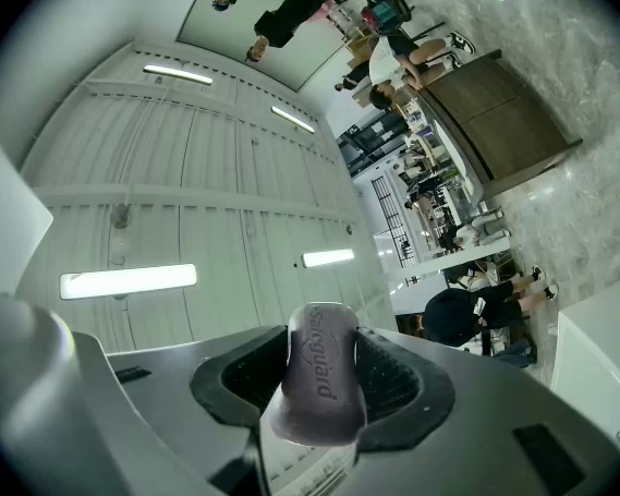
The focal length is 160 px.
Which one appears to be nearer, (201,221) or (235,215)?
(201,221)

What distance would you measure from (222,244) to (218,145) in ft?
4.914

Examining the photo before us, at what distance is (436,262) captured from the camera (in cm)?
261.2

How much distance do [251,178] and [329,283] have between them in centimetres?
204.6

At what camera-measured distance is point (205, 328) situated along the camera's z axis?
136.4cm

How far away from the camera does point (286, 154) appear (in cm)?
294.4

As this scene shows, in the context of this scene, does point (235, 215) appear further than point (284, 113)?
No

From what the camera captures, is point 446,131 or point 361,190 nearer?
point 446,131

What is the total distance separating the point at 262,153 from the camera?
2.536 meters

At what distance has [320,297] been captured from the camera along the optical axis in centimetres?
247.1

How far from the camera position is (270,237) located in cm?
220.0

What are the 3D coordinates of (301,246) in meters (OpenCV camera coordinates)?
(-0.134, -0.017, 2.516)

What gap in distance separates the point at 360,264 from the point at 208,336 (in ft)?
9.998

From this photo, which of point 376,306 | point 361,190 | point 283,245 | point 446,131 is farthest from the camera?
point 361,190

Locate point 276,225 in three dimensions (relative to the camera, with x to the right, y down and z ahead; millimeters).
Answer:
(-481, -325, 2318)

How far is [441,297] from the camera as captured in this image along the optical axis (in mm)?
1436

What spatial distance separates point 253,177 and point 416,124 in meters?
2.279

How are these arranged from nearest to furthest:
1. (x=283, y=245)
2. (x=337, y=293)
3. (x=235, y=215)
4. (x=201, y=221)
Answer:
(x=201, y=221)
(x=235, y=215)
(x=283, y=245)
(x=337, y=293)

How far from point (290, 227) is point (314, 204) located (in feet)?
2.785

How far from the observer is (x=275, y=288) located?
200.6 cm

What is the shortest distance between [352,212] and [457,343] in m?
3.359

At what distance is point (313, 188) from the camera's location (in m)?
3.205

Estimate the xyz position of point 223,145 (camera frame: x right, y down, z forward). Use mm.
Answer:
(-1284, -1497, 2071)
